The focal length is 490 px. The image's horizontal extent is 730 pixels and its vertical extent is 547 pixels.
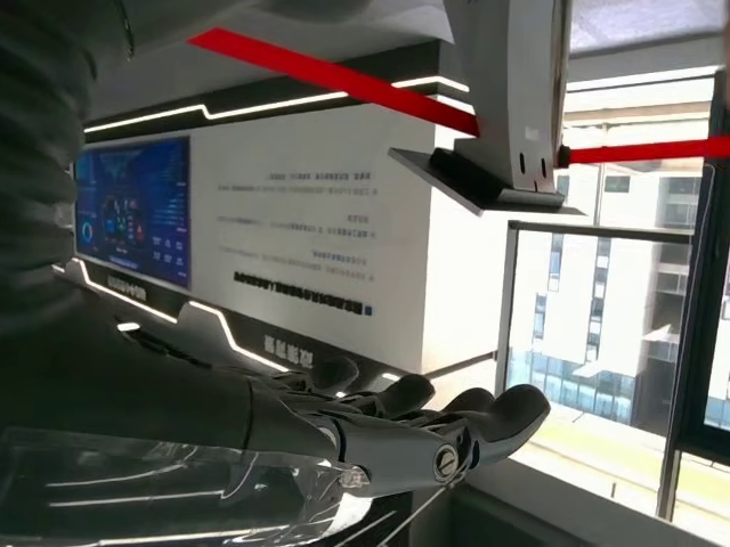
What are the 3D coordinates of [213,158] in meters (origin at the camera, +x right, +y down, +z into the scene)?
(-1.419, -1.087, 4.798)

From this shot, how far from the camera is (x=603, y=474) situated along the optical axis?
3569 mm

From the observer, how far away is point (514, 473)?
3.482m

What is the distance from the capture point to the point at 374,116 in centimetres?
337.0

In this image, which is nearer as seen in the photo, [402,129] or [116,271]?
[402,129]

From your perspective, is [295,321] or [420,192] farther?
[295,321]

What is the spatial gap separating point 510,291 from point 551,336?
1.586 feet

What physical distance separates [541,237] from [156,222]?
4208mm

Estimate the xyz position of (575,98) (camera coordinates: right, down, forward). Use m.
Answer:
(1.510, -1.256, 3.403)

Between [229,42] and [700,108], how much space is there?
11.148 ft

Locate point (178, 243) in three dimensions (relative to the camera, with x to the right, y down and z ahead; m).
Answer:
(-1.970, -0.321, 5.410)

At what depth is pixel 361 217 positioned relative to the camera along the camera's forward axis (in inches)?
137.79

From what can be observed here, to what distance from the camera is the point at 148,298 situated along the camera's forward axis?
19.650ft

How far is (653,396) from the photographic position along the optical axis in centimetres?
325.1

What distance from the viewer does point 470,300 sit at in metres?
3.548

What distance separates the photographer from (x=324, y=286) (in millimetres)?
3804

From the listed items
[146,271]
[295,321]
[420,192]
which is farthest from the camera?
[146,271]

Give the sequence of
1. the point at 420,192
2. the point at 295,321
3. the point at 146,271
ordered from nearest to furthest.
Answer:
the point at 420,192 < the point at 295,321 < the point at 146,271

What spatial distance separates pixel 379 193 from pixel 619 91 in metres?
1.784

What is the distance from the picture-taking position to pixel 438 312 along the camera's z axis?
3.303 metres

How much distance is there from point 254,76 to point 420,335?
2631 millimetres

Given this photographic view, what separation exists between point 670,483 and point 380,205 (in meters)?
2.786

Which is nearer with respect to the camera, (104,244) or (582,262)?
(582,262)
